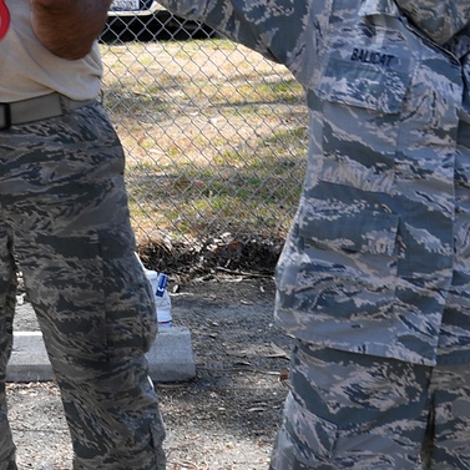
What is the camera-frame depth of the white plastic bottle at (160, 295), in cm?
600.0
